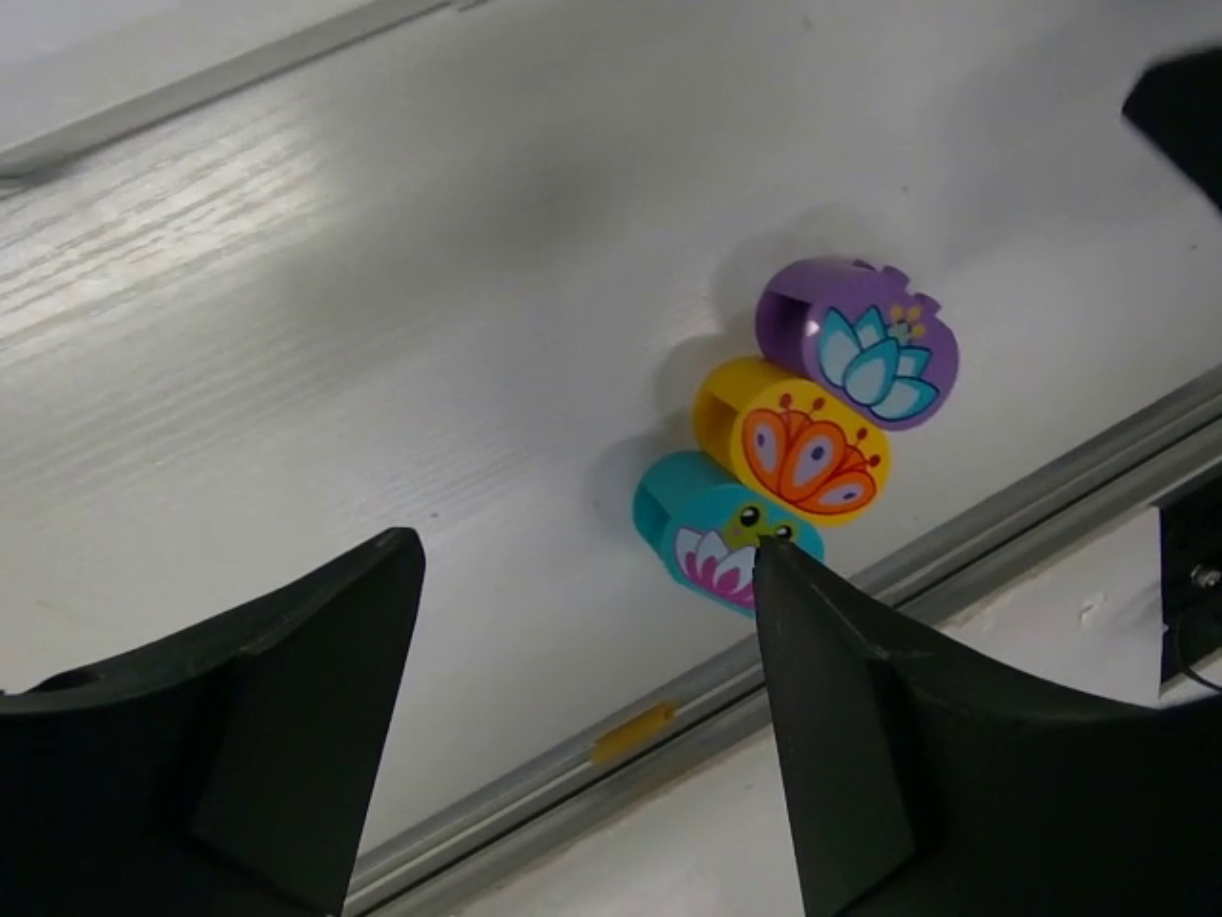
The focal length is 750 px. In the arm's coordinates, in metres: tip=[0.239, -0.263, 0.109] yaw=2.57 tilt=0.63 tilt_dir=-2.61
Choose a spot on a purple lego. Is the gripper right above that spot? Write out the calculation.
Purple lego: pixel (842, 323)
Where the gripper would land: (497, 423)
Error right in the image ≈ 0.100 m
Error up in the image ≈ 0.032 m
Image right, in the arm's axes = (cos(yaw), sin(yaw)) = (cos(2.57), sin(2.57)) = (-0.841, 0.541)
Image up, in the arm's axes = (-sin(yaw), cos(yaw)) = (-0.541, -0.841)
Move = error right × image right + error up × image up = 0.100 × (-0.841, 0.541) + 0.032 × (-0.541, -0.841) = (-0.101, 0.027) m
Goal = tip + move = (0.239, -0.263) + (-0.101, 0.027) = (0.138, -0.236) m
Length of the move = √((-0.101)² + 0.027²) = 0.105 m
Lined up (within 0.02 m)? 0.105 ≥ 0.02, so no
